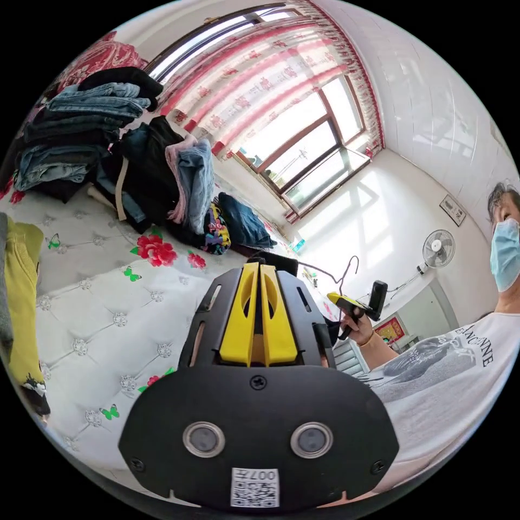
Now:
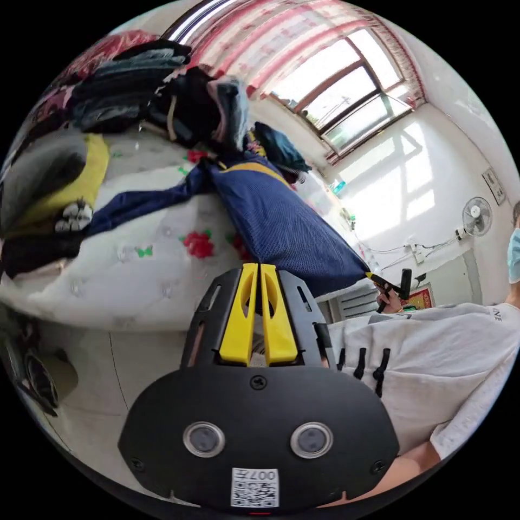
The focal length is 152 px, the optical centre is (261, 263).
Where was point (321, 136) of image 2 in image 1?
[281, 195]
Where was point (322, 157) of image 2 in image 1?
[281, 216]
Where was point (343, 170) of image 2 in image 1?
[302, 228]
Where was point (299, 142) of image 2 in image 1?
[260, 202]
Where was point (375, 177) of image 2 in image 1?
[333, 232]
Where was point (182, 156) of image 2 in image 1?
[131, 248]
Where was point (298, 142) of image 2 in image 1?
[259, 202]
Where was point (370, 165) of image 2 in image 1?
[328, 221]
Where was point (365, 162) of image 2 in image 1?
[323, 218]
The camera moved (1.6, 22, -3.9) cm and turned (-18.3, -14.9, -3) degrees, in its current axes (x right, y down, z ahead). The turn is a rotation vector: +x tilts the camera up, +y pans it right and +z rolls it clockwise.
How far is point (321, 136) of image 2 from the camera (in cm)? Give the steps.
Match in image 1: (281, 195)
Lens distortion: too large to triangulate
Depth by eye ≈ 180.2 cm
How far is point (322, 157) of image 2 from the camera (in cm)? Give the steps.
Match in image 1: (281, 216)
Lens distortion: too large to triangulate
Depth by eye ≈ 204.9 cm
